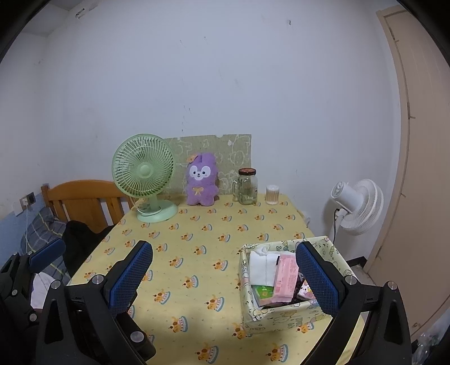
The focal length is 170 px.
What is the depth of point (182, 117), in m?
0.698
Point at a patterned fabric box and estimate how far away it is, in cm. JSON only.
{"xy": [305, 313], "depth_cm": 20.0}
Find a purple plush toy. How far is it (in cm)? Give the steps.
Pixel: (202, 189)
Edges: (202, 153), (202, 205)
Apparent size = 205 − 153 = 52 px
True size ≈ 22.5 cm
Distance = focal length × true size / apparent size = 170 × 22.5 / 52 = 73.6 cm
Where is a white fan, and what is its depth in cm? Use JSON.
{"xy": [361, 200], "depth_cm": 62.4}
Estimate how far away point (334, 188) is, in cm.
71.9
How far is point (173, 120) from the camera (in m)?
0.701
